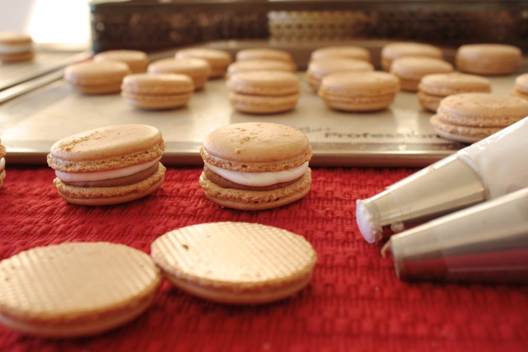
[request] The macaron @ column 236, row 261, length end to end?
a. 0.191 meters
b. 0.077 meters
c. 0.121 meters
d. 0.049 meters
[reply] d
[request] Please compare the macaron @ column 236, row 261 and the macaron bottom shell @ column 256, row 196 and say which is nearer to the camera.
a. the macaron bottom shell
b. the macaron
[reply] b
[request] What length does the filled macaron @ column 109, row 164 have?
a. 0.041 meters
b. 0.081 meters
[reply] a
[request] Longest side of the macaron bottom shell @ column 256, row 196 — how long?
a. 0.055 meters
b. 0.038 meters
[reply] b
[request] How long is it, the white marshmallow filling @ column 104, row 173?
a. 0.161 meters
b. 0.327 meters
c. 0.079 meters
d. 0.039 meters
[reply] d
